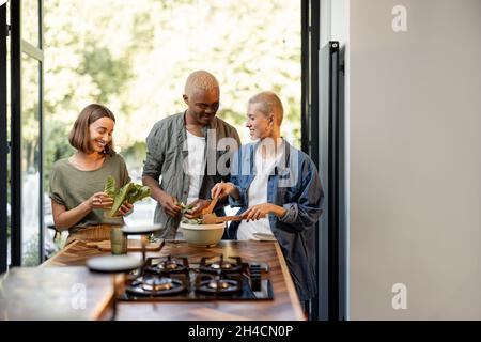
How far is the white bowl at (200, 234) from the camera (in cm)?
252.1
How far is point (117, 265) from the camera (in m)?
1.413
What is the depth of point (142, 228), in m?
1.975
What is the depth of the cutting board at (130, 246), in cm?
257.0
